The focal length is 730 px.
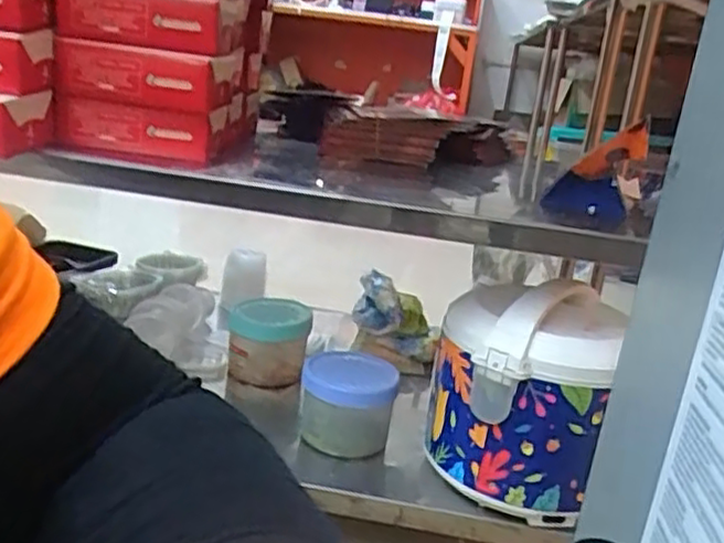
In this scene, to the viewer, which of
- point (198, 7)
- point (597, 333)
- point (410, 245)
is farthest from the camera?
point (410, 245)

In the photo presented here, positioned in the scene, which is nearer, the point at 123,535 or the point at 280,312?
the point at 123,535

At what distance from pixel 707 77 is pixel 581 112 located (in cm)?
146.6

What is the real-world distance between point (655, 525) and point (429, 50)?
2417mm

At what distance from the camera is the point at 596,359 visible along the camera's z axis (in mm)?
798

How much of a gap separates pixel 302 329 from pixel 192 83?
44.0 centimetres

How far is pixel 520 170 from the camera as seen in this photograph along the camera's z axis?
1.187 metres

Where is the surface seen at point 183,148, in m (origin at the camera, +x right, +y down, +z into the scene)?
(-0.202, -0.140, 0.831)

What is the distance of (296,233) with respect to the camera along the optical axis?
185.0 cm

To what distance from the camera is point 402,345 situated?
1229mm

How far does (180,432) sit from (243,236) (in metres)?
1.692

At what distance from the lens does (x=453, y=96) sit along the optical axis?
2809 mm

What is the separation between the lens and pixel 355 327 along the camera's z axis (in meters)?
1.223

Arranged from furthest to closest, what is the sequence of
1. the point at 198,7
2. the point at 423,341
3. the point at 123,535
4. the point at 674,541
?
the point at 423,341 > the point at 198,7 > the point at 674,541 > the point at 123,535

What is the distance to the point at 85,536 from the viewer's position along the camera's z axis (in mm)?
203

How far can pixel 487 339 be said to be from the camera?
82.0cm

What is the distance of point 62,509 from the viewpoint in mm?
216

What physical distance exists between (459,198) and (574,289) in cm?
22.7

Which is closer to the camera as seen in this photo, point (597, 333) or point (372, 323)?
point (597, 333)

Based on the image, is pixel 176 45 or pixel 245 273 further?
pixel 245 273

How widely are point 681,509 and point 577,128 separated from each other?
2.178 m

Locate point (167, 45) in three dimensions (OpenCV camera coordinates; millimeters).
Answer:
(-202, -233, 758)

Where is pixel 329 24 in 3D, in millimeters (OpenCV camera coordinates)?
(-123, -930, 2765)
